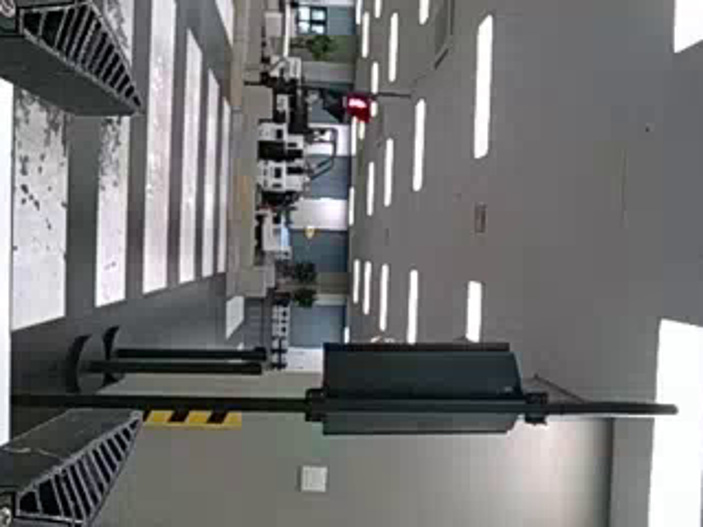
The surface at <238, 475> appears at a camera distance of 2.30 m.
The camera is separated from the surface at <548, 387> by 3.06 m.
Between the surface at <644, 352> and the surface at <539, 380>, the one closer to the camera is the surface at <644, 352>.
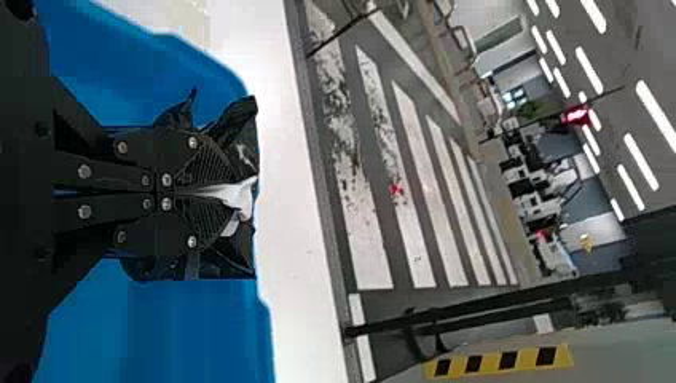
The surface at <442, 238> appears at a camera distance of 3.23 m.
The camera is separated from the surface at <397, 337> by 1.98 m.
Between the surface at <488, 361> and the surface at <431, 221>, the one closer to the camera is the surface at <488, 361>.
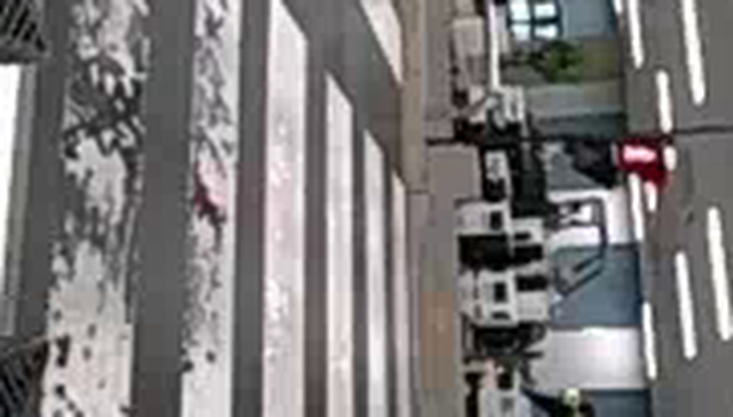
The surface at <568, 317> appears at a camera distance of 13.68 m.
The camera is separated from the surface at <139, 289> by 2.29 m.
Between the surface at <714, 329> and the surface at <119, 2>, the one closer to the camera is the surface at <119, 2>.
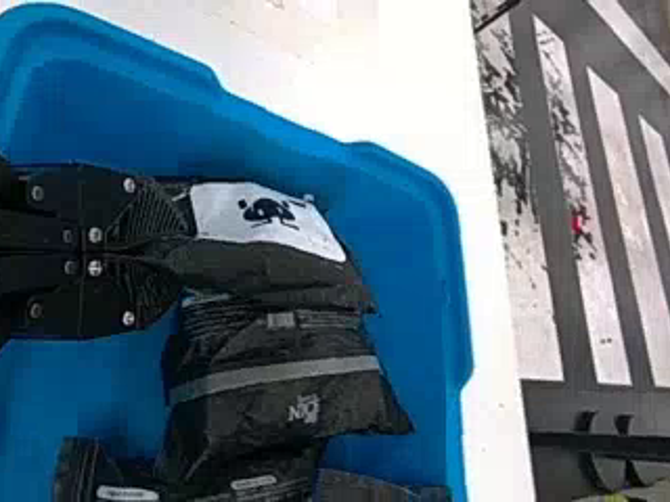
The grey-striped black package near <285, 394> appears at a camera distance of 0.21 m.
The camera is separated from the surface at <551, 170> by 2.42 m.
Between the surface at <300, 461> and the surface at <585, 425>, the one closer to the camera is the surface at <300, 461>.
